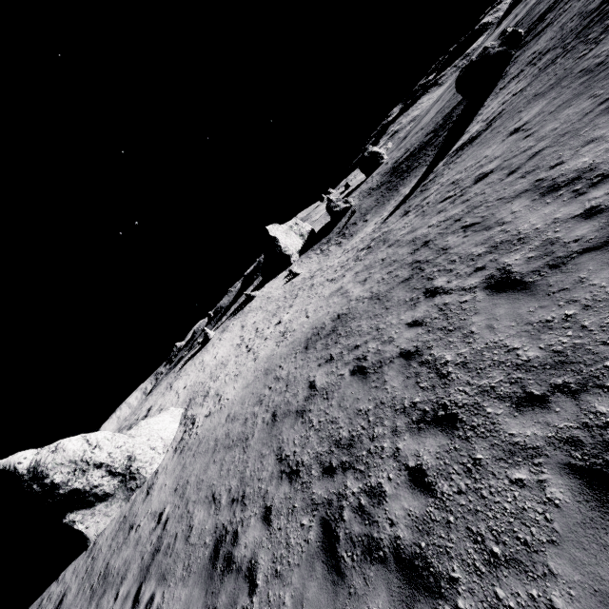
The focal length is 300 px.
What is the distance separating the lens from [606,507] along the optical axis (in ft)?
9.59

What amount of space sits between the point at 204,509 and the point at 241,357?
14.3 m

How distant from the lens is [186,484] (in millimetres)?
12289

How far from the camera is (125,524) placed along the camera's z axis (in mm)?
13742

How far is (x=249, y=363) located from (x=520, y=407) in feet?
56.8

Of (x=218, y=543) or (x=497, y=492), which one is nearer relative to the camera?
(x=497, y=492)

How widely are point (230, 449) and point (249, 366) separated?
800 centimetres

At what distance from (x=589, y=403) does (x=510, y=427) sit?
36.8 inches

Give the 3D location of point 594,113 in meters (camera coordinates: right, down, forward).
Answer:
(7.79, -5.13, 8.19)

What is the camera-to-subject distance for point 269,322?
2809 centimetres

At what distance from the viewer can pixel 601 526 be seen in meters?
2.87

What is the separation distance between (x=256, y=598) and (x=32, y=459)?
1552 cm

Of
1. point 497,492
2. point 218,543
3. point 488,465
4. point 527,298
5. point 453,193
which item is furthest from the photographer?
point 453,193

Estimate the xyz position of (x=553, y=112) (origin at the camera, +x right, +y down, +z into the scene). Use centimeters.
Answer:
(877, -675, 1073)

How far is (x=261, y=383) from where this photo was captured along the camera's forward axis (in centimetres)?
1512

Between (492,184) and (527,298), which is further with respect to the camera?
(492,184)

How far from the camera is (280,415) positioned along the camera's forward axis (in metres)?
10.5

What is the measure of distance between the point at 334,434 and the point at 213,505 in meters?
5.19

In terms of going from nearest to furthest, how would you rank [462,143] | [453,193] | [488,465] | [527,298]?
[488,465] → [527,298] → [453,193] → [462,143]

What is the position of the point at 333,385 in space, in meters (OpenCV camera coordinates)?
(0.86, 2.42, 9.06)

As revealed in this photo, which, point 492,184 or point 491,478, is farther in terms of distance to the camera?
point 492,184

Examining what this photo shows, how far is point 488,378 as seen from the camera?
5.00 metres

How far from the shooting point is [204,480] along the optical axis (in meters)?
11.4
